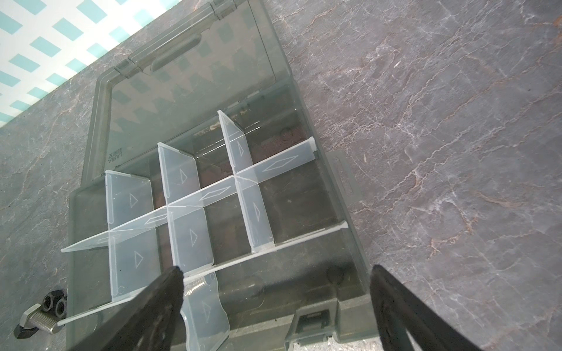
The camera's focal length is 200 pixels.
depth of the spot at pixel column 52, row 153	35.4 cm
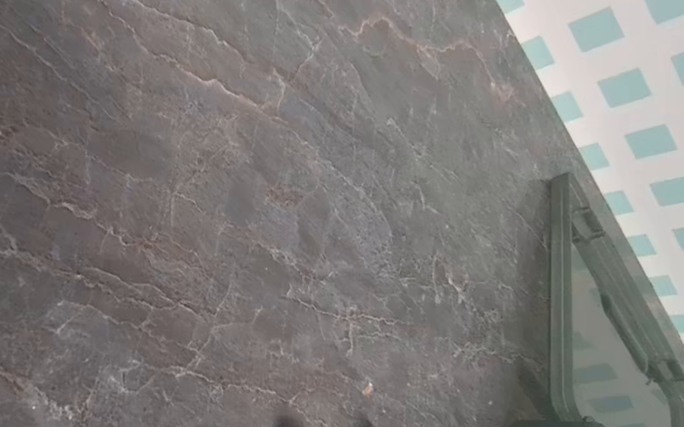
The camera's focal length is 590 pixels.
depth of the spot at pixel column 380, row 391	31.4 cm
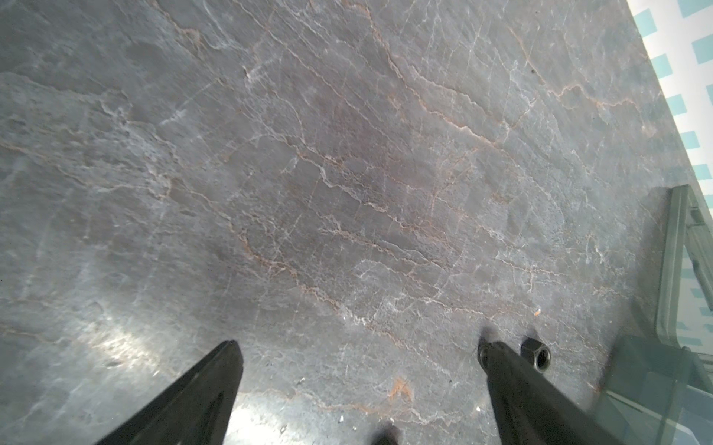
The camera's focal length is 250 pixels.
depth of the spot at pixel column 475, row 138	18.8 cm
